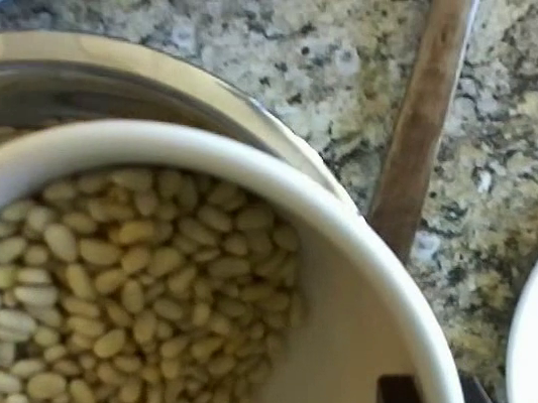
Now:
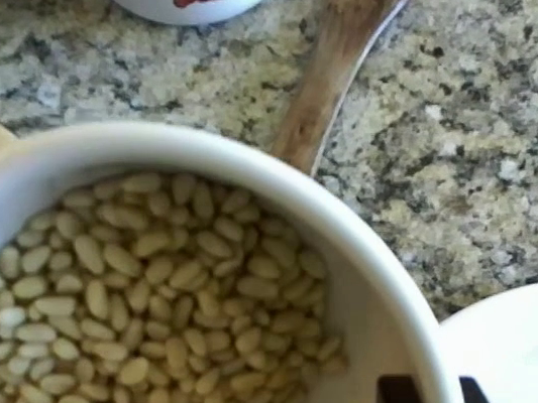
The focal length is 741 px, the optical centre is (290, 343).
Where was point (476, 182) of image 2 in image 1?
out of view
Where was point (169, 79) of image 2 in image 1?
[299, 3]
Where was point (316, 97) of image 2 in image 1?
[454, 2]
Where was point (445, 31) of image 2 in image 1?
out of view
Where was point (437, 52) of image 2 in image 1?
out of view
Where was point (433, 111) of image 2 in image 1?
out of view
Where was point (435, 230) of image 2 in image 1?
out of view
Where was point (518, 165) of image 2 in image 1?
out of view
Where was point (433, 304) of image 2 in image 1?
out of view
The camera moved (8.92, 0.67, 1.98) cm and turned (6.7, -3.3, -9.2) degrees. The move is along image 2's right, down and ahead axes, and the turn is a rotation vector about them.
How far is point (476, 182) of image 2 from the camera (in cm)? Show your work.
In image 1: out of view, so can't triangulate
Depth by eye ≈ 29.1 cm
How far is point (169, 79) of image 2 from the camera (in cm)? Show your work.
In image 1: (299, 3)
Lens distortion: small
With the camera's turn undone = (299, 3) rotated by (-6.7, 3.3, 9.2) degrees = (386, 110)
Shift in x = 386 − 169 = 217 px
Pixels from centre = 386 − 290 = 96 px
Depth = (focal length × move right − pixels from centre × move ahead) ÷ shift = (741 × 8.92 − 96 × 1.98) ÷ 217 = (6609.72 − 190.08) ÷ 217 = 6419.64 ÷ 217 = 29.6 cm
